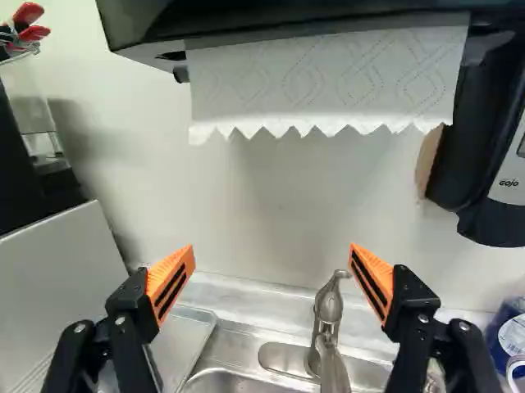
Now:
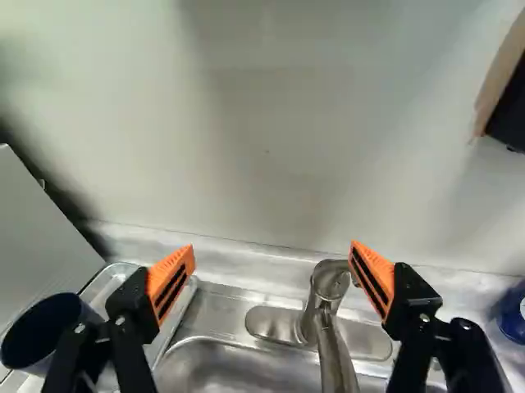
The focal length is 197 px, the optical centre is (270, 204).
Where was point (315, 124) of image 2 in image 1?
[312, 191]
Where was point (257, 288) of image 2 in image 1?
[269, 326]
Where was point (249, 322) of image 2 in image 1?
[262, 357]
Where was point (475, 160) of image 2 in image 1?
[425, 214]
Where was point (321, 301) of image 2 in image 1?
[323, 325]
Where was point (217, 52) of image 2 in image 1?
[251, 151]
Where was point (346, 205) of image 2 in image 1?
[340, 249]
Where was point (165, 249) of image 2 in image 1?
[193, 287]
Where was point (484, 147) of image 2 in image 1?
[427, 208]
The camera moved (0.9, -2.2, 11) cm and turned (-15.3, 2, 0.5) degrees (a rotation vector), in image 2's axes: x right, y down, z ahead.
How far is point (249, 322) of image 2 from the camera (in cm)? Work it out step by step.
Match in image 1: (262, 357)
Lens distortion: small
Corrected for the turn = (262, 357) rotated by (15.3, -2, -0.5) degrees = (258, 286)
Shift in y = 286 - 322 = -36 px
Pixels from centre = 286 - 204 = 82 px
Depth = (focal length × move down - pixels from centre × move ahead) / shift = (197 × (-2.2) - 82 × 11) / (-36) = (-433.4 - 902) / (-36) = -1335.4 / (-36) = 37.1 cm
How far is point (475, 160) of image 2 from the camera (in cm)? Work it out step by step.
Match in image 1: (425, 214)
Lens distortion: too large to triangulate
Depth ≈ 23.6 cm
